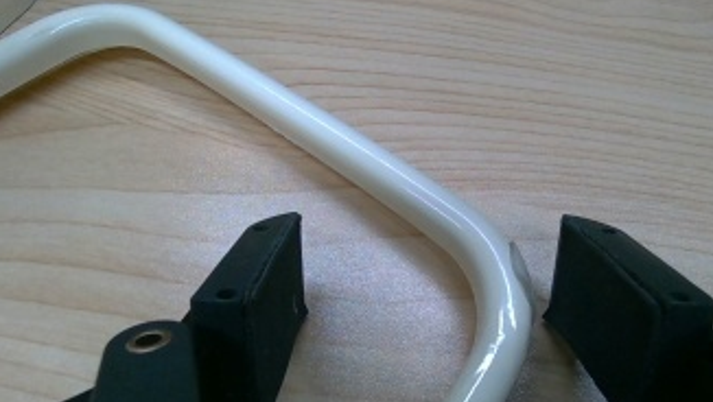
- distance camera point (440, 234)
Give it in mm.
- Somewhere near 108 millimeters.
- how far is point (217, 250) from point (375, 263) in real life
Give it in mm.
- About 39 millimeters, straight-line.
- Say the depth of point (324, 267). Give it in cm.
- I'd estimate 11.4 centimeters.
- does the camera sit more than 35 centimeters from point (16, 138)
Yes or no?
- no
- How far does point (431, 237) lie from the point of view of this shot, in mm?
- The camera is 111 millimeters from point (431, 237).
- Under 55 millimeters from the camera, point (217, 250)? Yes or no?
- no
